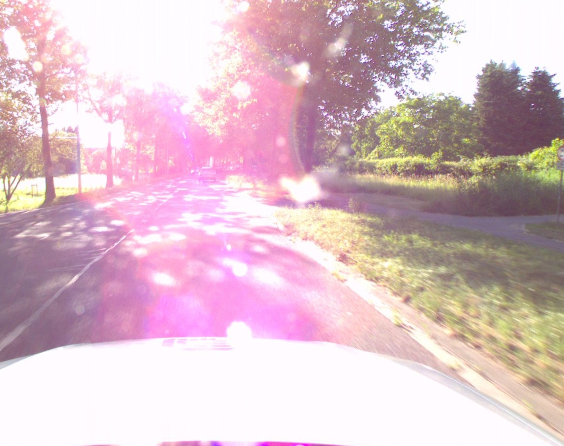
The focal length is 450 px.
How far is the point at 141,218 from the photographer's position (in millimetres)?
13314

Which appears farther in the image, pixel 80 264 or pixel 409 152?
pixel 409 152

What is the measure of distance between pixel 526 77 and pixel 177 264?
270 feet

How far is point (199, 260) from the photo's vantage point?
748 centimetres

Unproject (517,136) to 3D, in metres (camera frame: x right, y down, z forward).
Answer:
(29.31, -11.49, 64.97)

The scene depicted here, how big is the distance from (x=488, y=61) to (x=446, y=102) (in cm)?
3006

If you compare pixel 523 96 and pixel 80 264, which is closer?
pixel 80 264

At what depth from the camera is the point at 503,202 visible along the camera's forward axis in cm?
2443

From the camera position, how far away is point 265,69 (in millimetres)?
22875

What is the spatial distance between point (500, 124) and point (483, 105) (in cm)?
413

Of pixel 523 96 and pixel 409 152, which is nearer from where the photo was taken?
pixel 409 152

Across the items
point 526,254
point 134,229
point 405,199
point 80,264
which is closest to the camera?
point 80,264

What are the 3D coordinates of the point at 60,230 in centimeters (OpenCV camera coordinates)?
(-555, 24, 1057)

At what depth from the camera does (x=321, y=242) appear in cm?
884

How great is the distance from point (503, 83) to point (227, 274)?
67802 mm

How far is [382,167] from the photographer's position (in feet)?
172

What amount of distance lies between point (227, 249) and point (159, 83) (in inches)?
1199

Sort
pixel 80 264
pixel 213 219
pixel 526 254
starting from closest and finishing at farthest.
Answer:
pixel 80 264, pixel 526 254, pixel 213 219

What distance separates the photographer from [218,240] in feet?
31.4

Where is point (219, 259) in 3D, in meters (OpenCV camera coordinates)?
(-1.09, 0.59, 7.55)

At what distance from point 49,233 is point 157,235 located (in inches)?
109

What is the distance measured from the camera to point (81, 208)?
16311mm

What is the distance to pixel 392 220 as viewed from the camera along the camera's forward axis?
11195 mm
